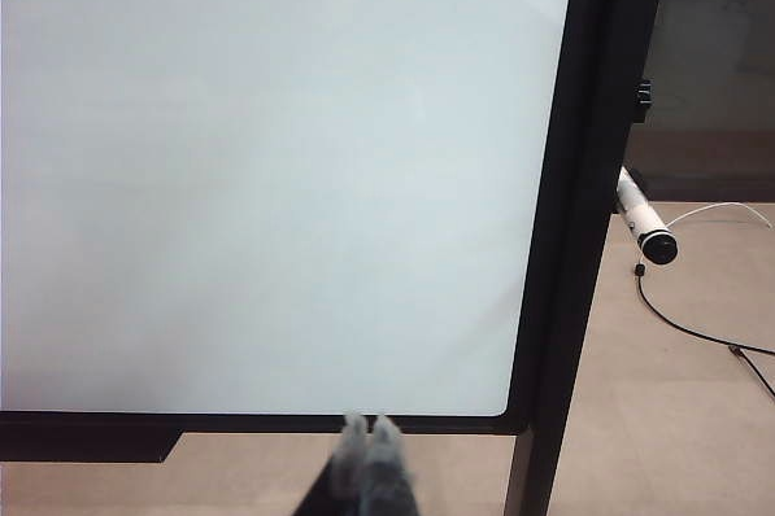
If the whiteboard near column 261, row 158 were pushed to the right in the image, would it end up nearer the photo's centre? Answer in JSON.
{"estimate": "yes"}
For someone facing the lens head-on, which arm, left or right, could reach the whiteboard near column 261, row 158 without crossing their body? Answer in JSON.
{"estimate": "right"}
